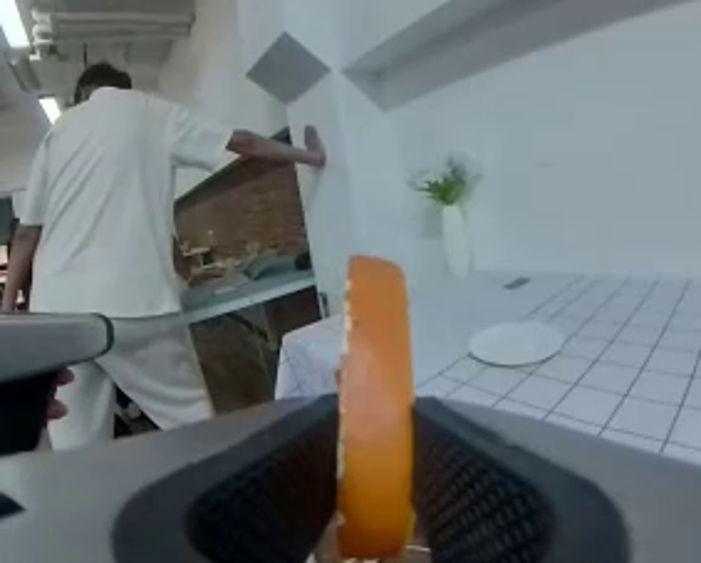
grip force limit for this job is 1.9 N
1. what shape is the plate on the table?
the plate is round.
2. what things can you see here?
there's an orange slice-like piece in a gripper, a white plate, a white vase with a plant, a table with a grid-patterned cover, and a person in white clothes.
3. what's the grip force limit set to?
1.9 N
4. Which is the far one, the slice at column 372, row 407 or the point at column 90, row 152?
point at column 90, row 152
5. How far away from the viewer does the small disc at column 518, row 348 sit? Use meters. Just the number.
0.570
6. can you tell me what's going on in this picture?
a gripper is holding up an orange piece that looks like a slice, near a table with a grid-patterned cover, while a person in white stands with their back turned and a hand on the wall.
